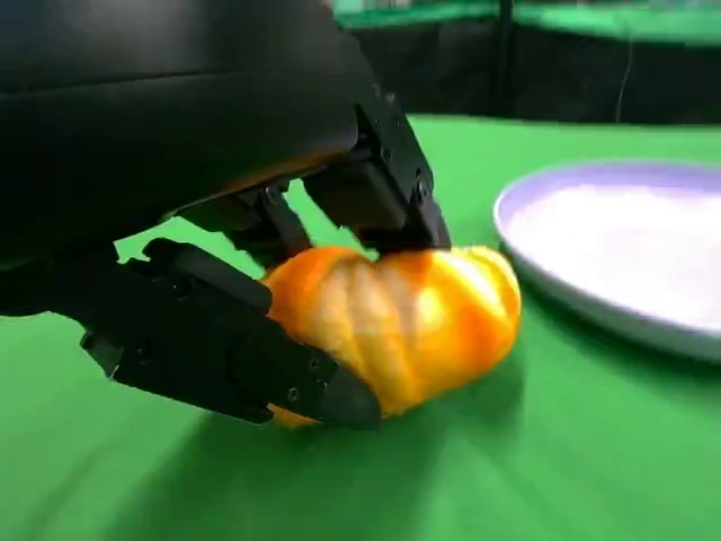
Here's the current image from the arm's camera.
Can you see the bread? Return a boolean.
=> true
